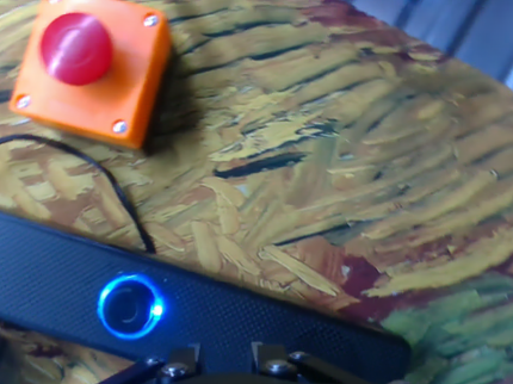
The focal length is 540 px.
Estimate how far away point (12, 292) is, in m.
0.315
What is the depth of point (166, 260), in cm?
32.5
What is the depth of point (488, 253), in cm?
35.9
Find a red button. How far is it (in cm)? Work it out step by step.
Location: (78, 44)
Edges: (41, 49), (112, 49)
Span in the image = 112 - 41 = 71 px
Physical span ~ 3.8 cm
Depth = focal length * physical span / span in the image = 540 * 3.8 / 71 = 28.9 cm
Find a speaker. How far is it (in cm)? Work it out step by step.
Location: (78, 289)
Edges: (124, 355), (154, 260)
Span in the image = sqrt((154 - 124)**2 + (355 - 260)**2) = 100 px
Physical span ~ 5.7 cm
Depth = focal length * physical span / span in the image = 540 * 5.7 / 100 = 30.8 cm
